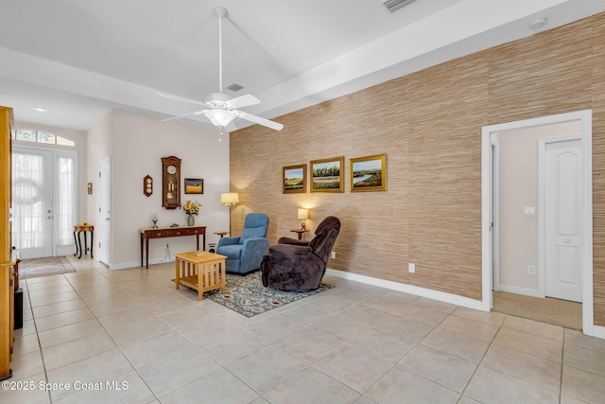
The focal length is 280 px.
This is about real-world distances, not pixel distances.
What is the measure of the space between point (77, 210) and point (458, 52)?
28.7ft

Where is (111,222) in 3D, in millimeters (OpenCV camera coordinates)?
(-3721, 404, 5500)

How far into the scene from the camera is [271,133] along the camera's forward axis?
620 centimetres

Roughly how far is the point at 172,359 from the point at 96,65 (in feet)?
15.2

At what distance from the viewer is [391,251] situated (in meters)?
4.23

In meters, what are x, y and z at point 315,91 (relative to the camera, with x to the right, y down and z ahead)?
(0.21, -1.85, 4.72)

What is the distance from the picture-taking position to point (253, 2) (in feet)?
10.2

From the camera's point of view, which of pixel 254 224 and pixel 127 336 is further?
pixel 254 224

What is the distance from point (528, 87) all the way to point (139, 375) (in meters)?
4.62

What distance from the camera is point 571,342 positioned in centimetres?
262

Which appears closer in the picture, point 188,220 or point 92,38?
point 92,38

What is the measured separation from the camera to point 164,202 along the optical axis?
20.1 ft

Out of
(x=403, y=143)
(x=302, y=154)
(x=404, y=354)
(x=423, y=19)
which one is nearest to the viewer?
(x=404, y=354)

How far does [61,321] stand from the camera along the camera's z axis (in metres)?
3.08

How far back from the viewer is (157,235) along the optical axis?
5.61m

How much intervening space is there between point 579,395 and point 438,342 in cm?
94

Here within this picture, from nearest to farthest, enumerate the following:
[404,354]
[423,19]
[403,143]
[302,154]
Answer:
[404,354] < [423,19] < [403,143] < [302,154]

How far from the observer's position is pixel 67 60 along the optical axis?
14.2 ft

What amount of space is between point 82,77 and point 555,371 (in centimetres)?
696

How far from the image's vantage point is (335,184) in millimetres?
4992

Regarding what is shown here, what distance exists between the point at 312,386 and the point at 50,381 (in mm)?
1891

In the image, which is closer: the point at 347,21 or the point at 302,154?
the point at 347,21

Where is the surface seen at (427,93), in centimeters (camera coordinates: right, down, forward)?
(171, -149, 387)
